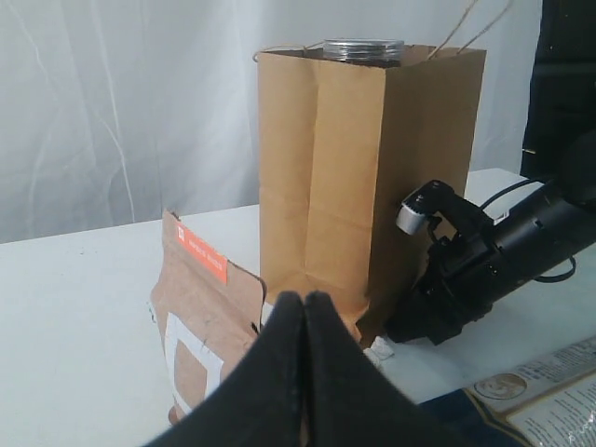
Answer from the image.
Would you say the spot at pixel (404, 408) sits under 9 cm away from the camera? True or false?
Answer:
true
The spot at pixel (213, 113) is how far from the spot at pixel (323, 355) (centimetres)?
Answer:
about 76.3 cm
Need to know the nearer one: the spot at pixel (209, 216) or the spot at pixel (323, 355).
Answer:
the spot at pixel (323, 355)
depth from camera for the spot at pixel (320, 125)
[centimetres]
Answer:
about 39.0 cm
Depth of the spot at pixel (544, 357) from the viewer (centimetres)?
Answer:
about 42.1 cm
How far does the camera sit from the spot at pixel (213, 168) (centimetres)?
Answer:
about 84.1 cm
Measure the spot at pixel (404, 408) to the spot at pixel (320, 125), straight line. [centimetres]
Answer:
about 33.6 cm
please estimate depth for the spot at pixel (213, 113)
[centimetres]
Answer:
about 80.9 cm
